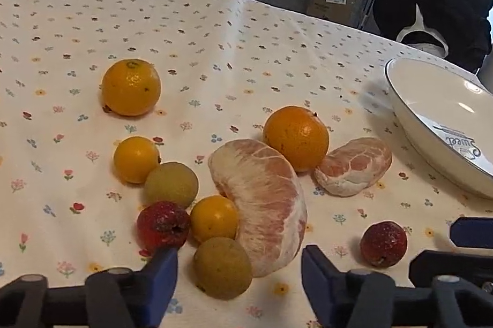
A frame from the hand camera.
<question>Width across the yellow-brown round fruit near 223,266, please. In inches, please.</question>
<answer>Around 1.0 in.</answer>
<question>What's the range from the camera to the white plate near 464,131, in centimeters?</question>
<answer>Around 36.9 cm.</answer>
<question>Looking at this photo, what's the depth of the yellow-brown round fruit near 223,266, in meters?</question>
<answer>Around 0.164 m.</answer>
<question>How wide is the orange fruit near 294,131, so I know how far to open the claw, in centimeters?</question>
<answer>Around 4.1 cm.</answer>
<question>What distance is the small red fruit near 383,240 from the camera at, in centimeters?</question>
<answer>Around 19.9 cm.</answer>
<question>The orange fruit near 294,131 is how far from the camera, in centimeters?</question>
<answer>Around 23.9 cm.</answer>
